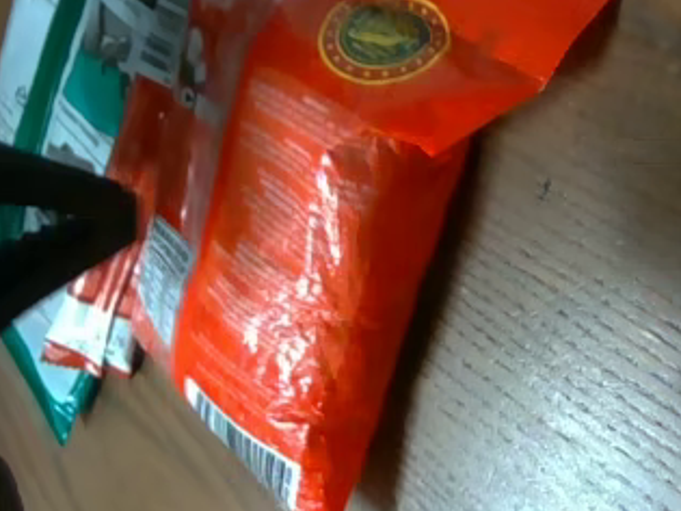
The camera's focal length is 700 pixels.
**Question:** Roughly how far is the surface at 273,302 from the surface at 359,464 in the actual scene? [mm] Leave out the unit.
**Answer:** 49

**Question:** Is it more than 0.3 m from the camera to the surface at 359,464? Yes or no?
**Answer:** No.

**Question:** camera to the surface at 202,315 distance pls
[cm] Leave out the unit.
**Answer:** 18.3

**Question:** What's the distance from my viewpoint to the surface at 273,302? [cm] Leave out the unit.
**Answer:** 16.5

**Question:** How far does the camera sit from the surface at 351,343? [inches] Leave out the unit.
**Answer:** 6.3

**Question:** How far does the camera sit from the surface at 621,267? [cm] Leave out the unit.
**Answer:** 14.7

